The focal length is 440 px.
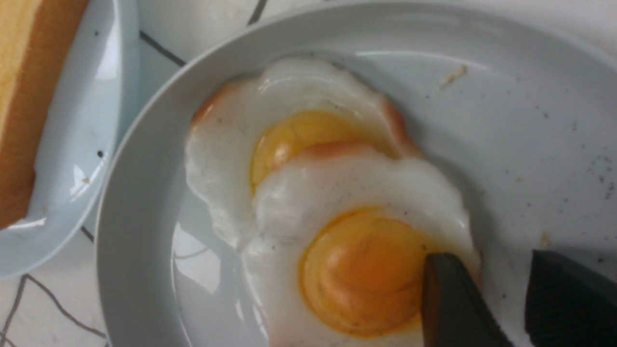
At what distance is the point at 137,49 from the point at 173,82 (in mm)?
29

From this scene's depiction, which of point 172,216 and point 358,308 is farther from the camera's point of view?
point 172,216

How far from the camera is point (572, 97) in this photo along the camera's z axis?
0.11 metres

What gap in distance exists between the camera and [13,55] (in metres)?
0.14

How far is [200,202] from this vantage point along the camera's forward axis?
0.15 metres

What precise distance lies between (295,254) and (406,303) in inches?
1.34

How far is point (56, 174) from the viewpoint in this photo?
166 mm

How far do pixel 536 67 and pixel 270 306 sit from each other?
0.10 metres

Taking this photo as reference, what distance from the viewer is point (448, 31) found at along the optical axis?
10.8 cm

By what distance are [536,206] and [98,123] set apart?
14.5 centimetres

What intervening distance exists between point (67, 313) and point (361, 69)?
0.16 metres

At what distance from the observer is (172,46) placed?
0.467 ft

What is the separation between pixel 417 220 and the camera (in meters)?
0.12

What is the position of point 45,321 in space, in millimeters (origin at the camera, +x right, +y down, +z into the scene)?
(-119, 61, 191)

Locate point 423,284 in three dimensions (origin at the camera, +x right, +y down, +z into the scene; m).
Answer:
(0.029, 0.028, 0.118)

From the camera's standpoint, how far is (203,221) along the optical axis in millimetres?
152

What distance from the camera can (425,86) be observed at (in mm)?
122

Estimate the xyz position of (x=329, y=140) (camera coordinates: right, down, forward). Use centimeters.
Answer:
(0.3, -1.2, 12.5)

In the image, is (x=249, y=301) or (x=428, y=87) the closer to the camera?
(x=428, y=87)

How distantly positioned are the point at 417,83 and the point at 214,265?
93mm

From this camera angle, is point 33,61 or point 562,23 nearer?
point 562,23
